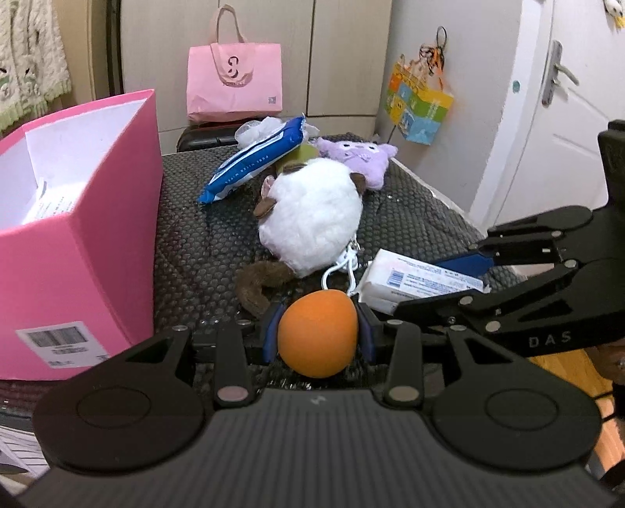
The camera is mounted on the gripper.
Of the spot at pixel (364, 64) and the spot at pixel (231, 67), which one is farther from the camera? The spot at pixel (364, 64), I'd say.
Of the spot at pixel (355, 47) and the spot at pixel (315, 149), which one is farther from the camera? The spot at pixel (355, 47), I'd say.
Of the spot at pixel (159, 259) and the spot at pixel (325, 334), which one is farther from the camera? The spot at pixel (159, 259), I'd say.
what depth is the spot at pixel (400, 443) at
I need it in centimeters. The depth is 4.4 centimeters.
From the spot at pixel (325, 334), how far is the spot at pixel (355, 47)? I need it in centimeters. 120.8 centimeters
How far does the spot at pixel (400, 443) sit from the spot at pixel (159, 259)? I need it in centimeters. Close to 23.1 centimeters.
